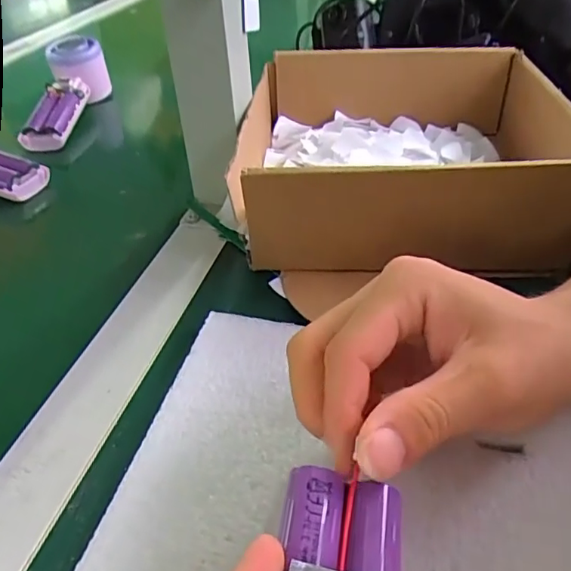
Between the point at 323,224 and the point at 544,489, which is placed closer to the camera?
the point at 544,489

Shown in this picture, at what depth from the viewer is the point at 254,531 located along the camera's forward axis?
0.206 meters

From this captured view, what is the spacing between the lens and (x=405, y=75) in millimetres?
470

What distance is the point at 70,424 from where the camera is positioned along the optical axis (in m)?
0.257

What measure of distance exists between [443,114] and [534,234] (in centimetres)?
26.7

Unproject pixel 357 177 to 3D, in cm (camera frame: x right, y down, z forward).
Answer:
(3.8, -5.6, 28.2)

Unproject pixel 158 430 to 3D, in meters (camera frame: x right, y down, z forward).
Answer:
(-0.056, 0.065, 0.241)

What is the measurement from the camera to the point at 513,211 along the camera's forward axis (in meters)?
0.297

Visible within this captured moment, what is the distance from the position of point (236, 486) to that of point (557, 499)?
0.125 meters

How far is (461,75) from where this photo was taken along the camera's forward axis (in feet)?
1.534

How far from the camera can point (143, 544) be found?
202 mm

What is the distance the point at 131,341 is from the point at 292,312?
9.0cm

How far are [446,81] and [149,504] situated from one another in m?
0.424

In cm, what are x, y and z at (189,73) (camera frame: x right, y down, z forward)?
(-6.2, -13.6, 34.7)

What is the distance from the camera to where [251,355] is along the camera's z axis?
0.271 metres

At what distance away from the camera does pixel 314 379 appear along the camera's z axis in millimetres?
199

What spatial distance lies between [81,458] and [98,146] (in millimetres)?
441

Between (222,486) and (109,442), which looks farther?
(109,442)

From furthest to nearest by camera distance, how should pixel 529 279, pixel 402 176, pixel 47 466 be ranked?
pixel 529 279 > pixel 402 176 > pixel 47 466

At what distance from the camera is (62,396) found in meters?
0.269

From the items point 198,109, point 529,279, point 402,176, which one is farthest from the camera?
point 198,109

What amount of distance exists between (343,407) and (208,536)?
0.076 meters
